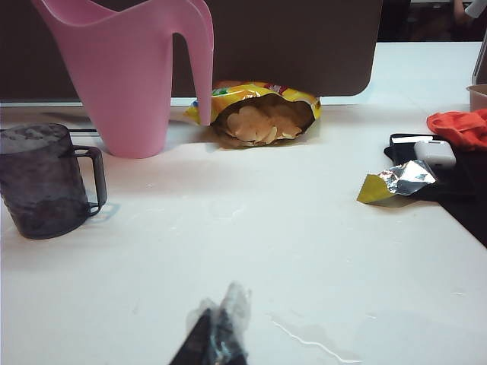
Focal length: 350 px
The forward distance from the fingertips along the approach axis to the handle at pixel x=92, y=152 is 252 mm.
The gap from the gripper tips to the foil wrapper at pixel x=405, y=179 is around 356 mm.
